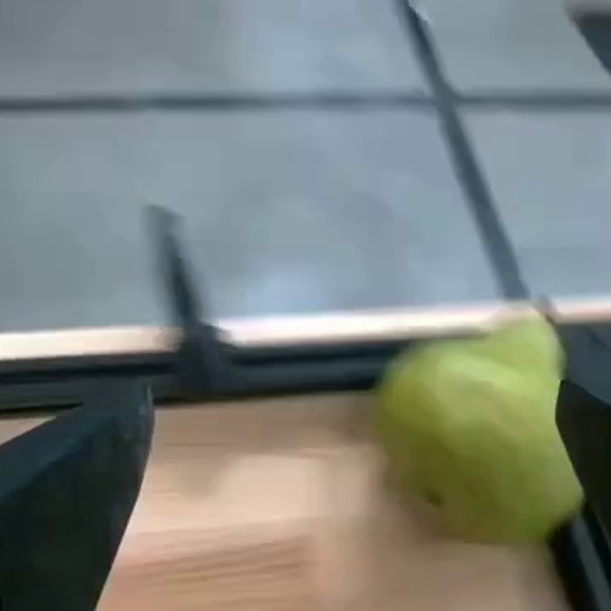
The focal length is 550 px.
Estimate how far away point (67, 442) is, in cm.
7.6
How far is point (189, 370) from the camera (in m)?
0.257
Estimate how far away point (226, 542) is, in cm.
22.2
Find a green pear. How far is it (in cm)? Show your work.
Pixel: (484, 430)
Edges: (462, 338), (489, 541)
Apparent size = √((489 − 462)² + (541 − 338)²) = 205 px
Actual size ≈ 7.7 cm
Depth = focal length × actual size / apparent size = 550 × 7.7 / 205 = 20.7 cm
